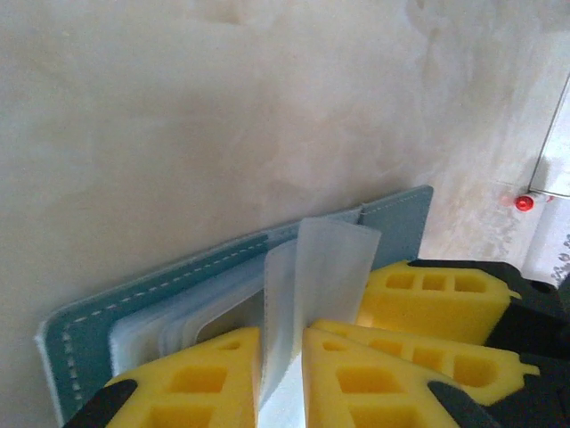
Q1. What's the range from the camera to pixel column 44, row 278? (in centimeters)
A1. 6.6

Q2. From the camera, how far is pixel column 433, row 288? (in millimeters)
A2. 133

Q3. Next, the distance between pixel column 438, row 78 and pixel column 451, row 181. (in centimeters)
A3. 7.3

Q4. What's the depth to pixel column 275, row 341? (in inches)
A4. 3.9

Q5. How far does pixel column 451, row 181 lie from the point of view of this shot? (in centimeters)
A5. 20.6

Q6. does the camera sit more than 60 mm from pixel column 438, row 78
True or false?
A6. true

